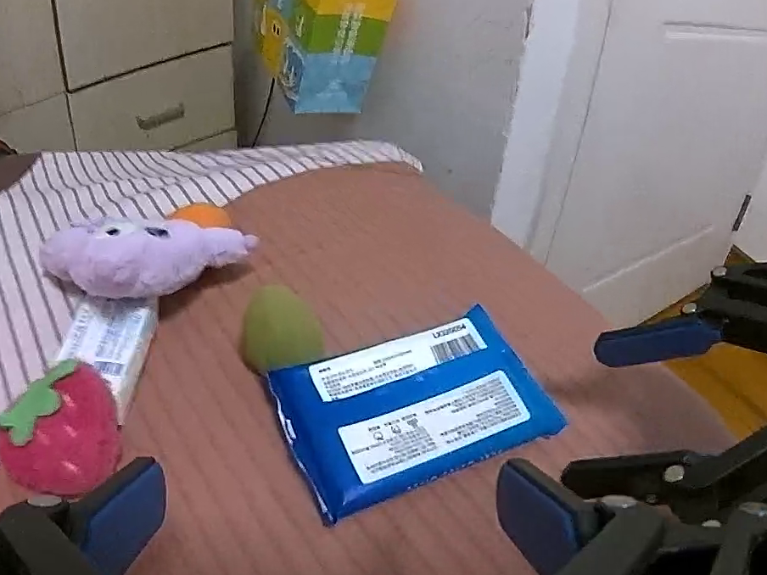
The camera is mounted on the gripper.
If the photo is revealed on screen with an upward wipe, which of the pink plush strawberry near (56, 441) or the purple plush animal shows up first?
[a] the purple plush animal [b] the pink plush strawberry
b
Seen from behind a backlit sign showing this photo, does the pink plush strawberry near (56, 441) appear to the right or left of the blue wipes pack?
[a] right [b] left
a
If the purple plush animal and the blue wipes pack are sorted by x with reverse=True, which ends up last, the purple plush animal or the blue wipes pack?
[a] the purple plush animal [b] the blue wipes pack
a
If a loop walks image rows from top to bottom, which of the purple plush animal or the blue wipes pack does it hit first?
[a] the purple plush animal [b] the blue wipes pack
a
